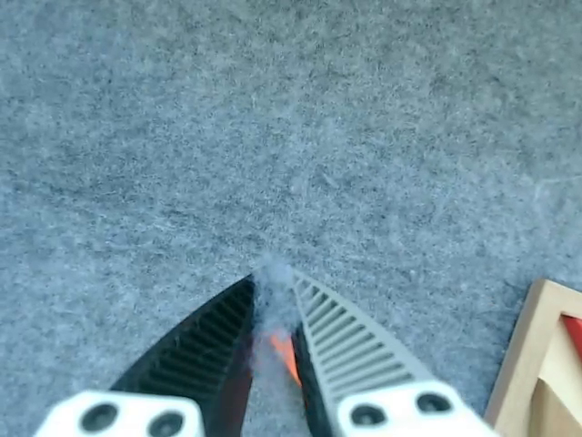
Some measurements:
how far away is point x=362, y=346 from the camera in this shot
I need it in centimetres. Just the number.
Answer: 9.1
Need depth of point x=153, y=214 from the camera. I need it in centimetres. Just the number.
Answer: 16.4
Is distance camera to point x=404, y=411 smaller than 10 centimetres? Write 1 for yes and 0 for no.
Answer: 1
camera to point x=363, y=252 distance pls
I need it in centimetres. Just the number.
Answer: 16.4
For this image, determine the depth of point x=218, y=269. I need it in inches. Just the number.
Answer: 6.4
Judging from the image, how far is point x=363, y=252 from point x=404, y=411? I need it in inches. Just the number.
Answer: 3.8
